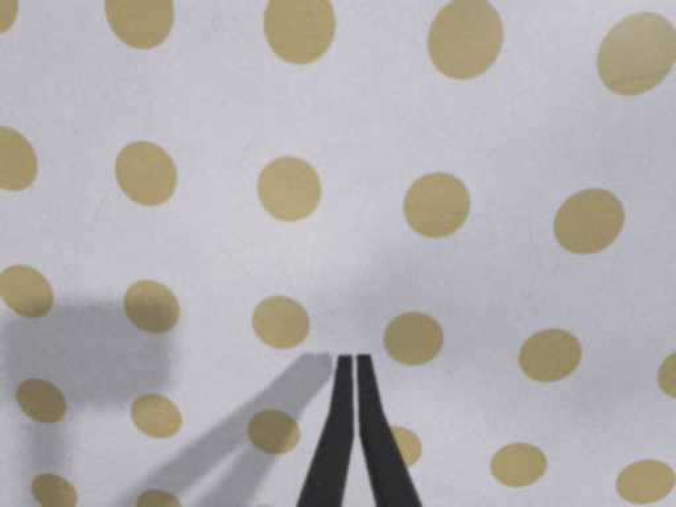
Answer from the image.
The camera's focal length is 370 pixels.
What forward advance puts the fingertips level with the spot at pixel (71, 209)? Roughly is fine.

The spot at pixel (71, 209) is 0.03 metres ahead.

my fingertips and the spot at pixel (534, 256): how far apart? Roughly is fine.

Roughly 0.07 metres.

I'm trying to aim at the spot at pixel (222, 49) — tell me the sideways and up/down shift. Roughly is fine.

Move the gripper 0.04 metres left and 0.09 metres up.

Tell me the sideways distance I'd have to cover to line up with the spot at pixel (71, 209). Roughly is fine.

My estimate is 0.10 metres left.

